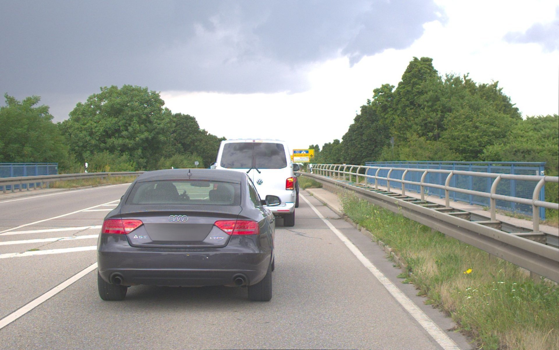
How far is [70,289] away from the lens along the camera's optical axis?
37.8 feet

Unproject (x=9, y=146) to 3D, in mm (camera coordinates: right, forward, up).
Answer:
(-13554, 50454, 1229)

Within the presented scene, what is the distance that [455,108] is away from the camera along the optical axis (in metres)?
56.9

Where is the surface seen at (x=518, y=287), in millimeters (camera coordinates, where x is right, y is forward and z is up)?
(2305, 9530, -1097)

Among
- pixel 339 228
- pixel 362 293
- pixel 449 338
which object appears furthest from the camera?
pixel 339 228

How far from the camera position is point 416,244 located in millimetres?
14366

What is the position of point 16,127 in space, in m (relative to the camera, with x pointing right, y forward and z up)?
(-13.42, 51.25, 2.25)

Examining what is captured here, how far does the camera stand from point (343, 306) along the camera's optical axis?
10424 millimetres

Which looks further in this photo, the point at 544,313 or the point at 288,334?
the point at 288,334

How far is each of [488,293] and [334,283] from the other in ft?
10.4

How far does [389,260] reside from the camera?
594 inches

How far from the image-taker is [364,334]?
28.7ft

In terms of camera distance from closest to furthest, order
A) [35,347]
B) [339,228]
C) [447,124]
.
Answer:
[35,347] < [339,228] < [447,124]

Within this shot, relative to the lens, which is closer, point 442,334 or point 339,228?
point 442,334

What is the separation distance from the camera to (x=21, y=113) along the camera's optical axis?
51.0m

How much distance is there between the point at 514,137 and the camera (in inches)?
2138

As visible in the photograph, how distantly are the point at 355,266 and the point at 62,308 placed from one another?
206 inches

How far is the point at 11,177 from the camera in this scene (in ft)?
141

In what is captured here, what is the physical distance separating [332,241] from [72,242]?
4725 millimetres

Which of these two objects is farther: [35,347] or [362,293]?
[362,293]

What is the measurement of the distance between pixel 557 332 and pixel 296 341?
7.30 ft

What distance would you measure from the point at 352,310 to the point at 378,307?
1.26 feet

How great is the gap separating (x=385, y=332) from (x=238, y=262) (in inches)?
62.2
